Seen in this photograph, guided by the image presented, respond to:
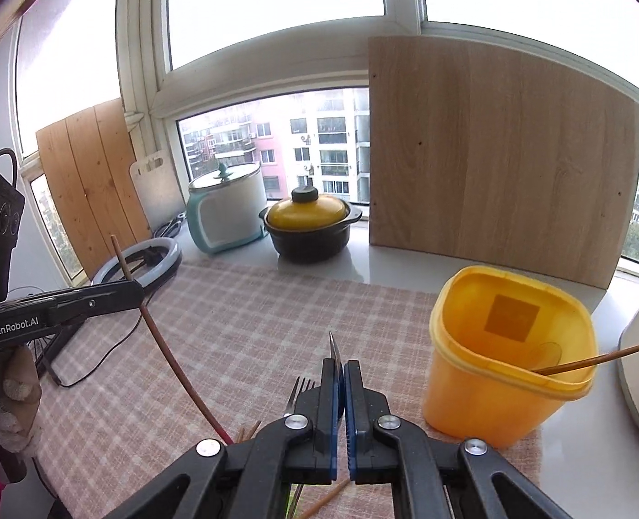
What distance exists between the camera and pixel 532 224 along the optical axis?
0.404m

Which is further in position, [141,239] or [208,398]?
[141,239]

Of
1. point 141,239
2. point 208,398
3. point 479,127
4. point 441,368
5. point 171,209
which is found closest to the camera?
point 441,368

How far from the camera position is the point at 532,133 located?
1.114 ft

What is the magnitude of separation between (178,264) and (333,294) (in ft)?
1.217

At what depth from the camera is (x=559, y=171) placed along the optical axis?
0.341 m

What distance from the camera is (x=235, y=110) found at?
659 mm

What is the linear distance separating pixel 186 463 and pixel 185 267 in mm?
578

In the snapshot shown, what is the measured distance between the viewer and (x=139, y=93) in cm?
61.1

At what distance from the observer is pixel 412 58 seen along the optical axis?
1.221ft

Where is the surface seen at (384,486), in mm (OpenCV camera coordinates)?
(59, 210, 193)

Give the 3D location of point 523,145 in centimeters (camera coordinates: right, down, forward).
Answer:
(33.9, -20.8, 35.8)

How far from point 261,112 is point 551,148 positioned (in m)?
0.648

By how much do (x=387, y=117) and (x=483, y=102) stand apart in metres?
0.173

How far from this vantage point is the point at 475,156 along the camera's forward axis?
1.333 ft

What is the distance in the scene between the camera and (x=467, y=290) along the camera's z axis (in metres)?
0.237

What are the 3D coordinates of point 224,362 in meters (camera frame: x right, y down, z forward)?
(-0.129, 0.135, 0.345)

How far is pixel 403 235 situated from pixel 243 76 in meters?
0.506

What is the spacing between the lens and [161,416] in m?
0.274

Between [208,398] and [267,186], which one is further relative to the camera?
[267,186]

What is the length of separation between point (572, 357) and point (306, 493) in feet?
0.925

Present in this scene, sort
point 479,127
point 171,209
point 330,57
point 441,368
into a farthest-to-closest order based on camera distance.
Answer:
1. point 171,209
2. point 330,57
3. point 479,127
4. point 441,368

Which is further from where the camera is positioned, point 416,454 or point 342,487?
point 342,487
